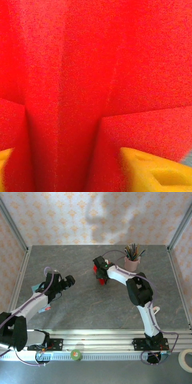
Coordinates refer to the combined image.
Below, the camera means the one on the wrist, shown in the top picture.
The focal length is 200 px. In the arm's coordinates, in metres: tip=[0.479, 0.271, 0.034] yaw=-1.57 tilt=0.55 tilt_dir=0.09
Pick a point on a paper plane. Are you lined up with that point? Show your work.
Paper plane: at (69, 53)
Where the gripper would land: (72, 154)
Error right in the image ~ -0.001 m
Error up in the image ~ 0.049 m
Image right, in the arm's axes = (cos(yaw), sin(yaw)) = (cos(-1.57), sin(-1.57)) = (0.001, -1.000)
Image up, in the arm's axes = (-sin(yaw), cos(yaw)) = (1.000, 0.001)
Move = error right * image right + error up * image up = -0.001 * (0.001, -1.000) + 0.049 * (1.000, 0.001) = (0.049, 0.001) m
New position = tip + move = (0.479, 0.271) + (0.049, 0.001) = (0.528, 0.272) m
Length of the move = sqrt(0.049**2 + 0.001**2) = 0.049 m
Lined up (within 0.02 m)? 0.049 >= 0.02, so no
